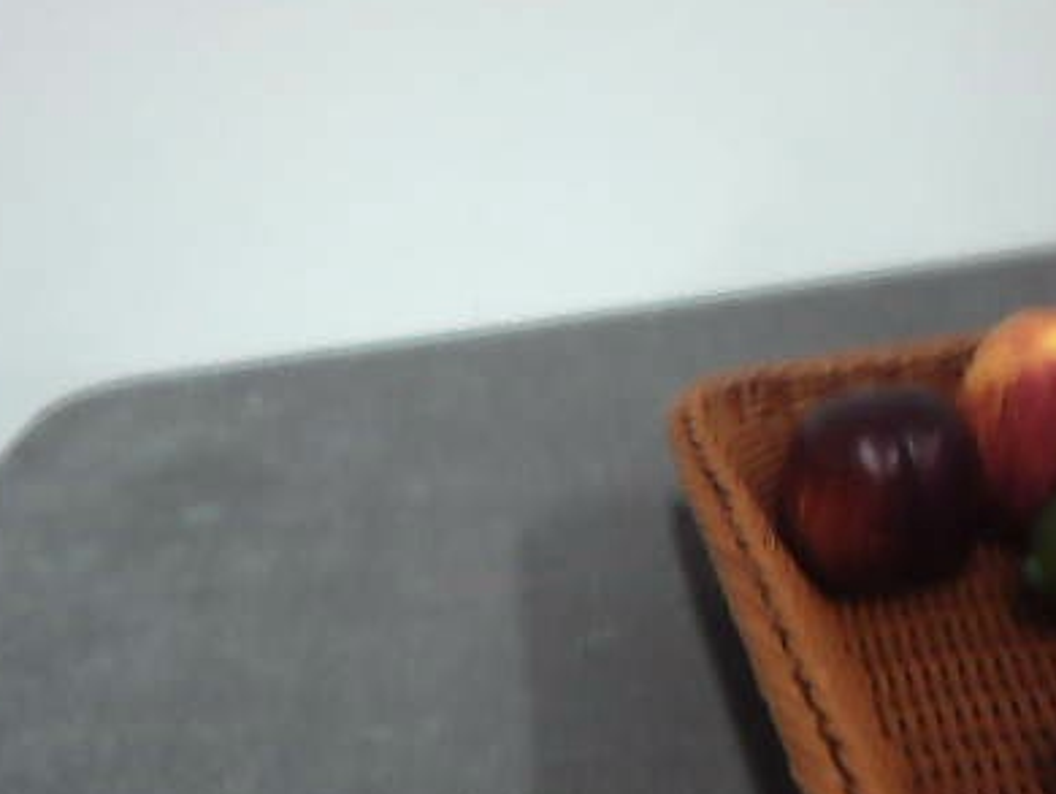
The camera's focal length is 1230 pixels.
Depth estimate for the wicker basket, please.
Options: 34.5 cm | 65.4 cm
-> 34.5 cm
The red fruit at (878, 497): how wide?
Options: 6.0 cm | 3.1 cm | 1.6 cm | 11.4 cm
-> 6.0 cm
